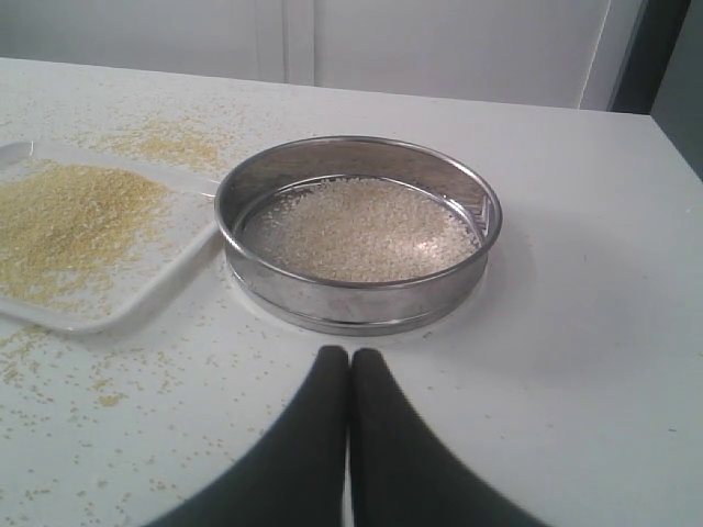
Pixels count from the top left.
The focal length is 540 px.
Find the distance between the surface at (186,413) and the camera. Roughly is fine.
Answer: 31 cm
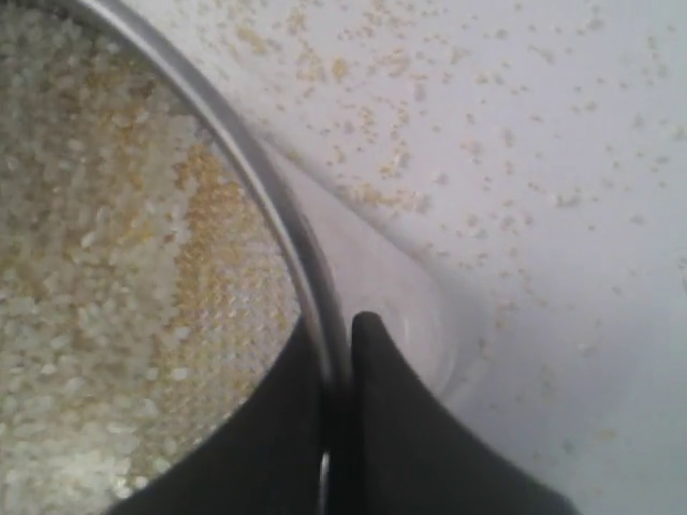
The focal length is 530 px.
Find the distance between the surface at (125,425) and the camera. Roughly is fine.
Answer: 14 cm
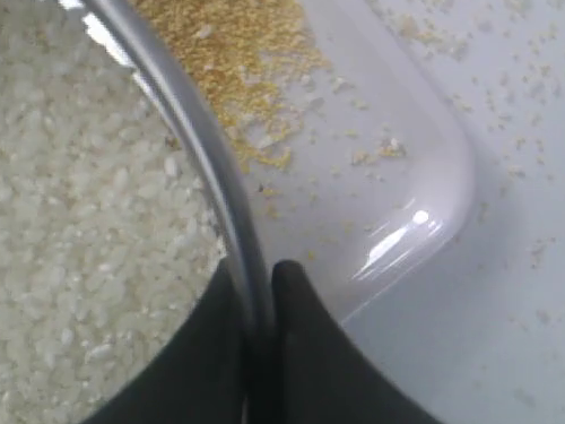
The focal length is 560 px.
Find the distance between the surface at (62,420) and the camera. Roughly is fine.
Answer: 15 cm
